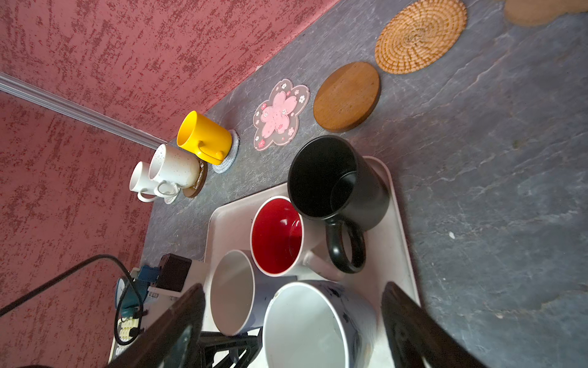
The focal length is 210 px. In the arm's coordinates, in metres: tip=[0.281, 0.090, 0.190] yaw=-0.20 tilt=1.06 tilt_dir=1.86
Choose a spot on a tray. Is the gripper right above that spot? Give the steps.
Tray: pixel (389, 266)
Spot straight below the gripper: (397, 288)
Gap right in the image ≈ -0.004 m
Gap up in the image ≈ 0.021 m
Image right, in the arm's axes = (cos(yaw), sin(yaw)) = (cos(-0.20), sin(-0.20)) = (0.980, -0.199)
Image up, in the arm's axes = (-sin(yaw), cos(yaw)) = (0.199, 0.980)
Move = gap right × image right + gap up × image up = -0.004 × (0.980, -0.199) + 0.021 × (0.199, 0.980) = (0.000, 0.021) m
Goal = tip + move = (0.281, 0.090) + (0.000, 0.021) = (0.281, 0.111) m
Distance to move = √(0.000² + 0.021²) = 0.021 m
Lined up (within 0.02 m)? 0.021 ≥ 0.02, so no
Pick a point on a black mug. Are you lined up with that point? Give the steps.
Black mug: pixel (337, 192)
Spot straight below the gripper: (397, 288)
Gap right in the image ≈ -0.052 m
Gap up in the image ≈ 0.110 m
Image right, in the arm's axes = (cos(yaw), sin(yaw)) = (cos(-0.20), sin(-0.20)) = (0.980, -0.199)
Image up, in the arm's axes = (-sin(yaw), cos(yaw)) = (0.199, 0.980)
Move = gap right × image right + gap up × image up = -0.052 × (0.980, -0.199) + 0.110 × (0.199, 0.980) = (-0.029, 0.118) m
Goal = tip + move = (0.281, 0.090) + (-0.029, 0.118) = (0.252, 0.208) m
Distance to move = √((-0.029)² + 0.118²) = 0.122 m
Lined up (within 0.02 m)? 0.122 ≥ 0.02, so no
